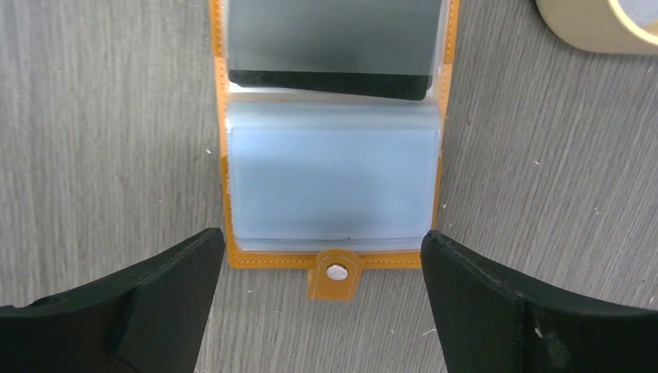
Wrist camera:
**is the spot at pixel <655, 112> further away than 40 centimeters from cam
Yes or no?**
No

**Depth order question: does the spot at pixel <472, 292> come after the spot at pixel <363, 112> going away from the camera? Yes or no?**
No

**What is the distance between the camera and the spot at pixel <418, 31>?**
Close to 15.0 centimeters.

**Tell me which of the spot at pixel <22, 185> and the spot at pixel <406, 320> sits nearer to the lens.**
The spot at pixel <22, 185>, it seems.

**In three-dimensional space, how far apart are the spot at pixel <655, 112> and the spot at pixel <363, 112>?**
Roughly 15.1 centimeters.

